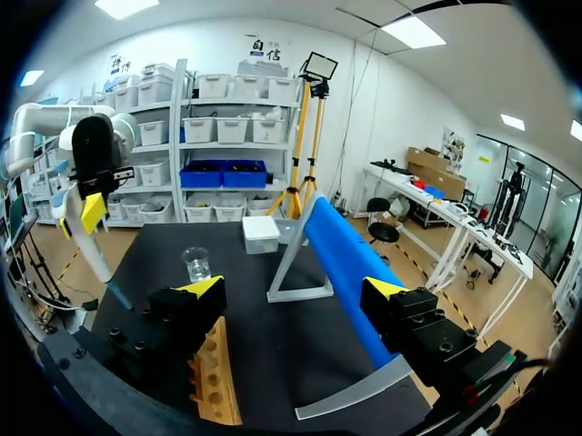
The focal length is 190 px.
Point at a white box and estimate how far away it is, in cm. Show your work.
Location: (261, 234)
Opposite edges: (244, 236), (279, 232)
Span in the image = √((279 - 244)² + (236 - 232)²) = 35 px
Actual span ≈ 10.8 cm
Distance = focal length · actual span / span in the image = 190 · 10.8 / 35 = 58.6 cm
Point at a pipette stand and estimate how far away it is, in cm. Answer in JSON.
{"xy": [341, 263], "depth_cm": 22.0}
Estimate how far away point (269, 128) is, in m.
1.586
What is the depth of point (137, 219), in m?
1.599
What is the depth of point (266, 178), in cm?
190.1
